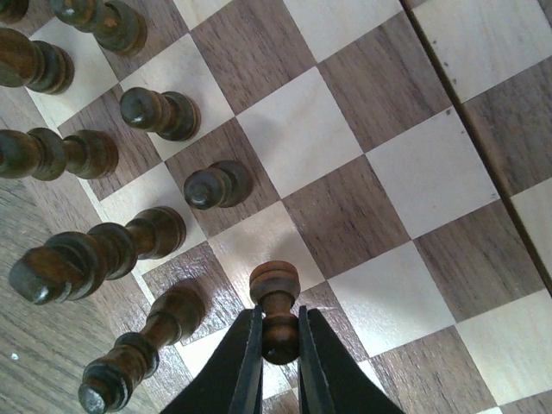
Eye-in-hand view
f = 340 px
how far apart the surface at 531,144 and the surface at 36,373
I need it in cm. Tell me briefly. Straight line: 23.2 cm.
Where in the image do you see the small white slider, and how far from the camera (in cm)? I can't spot any small white slider.
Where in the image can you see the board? 303,129
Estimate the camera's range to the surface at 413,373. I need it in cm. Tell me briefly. The surface at 413,373 sits about 11.1 cm away.
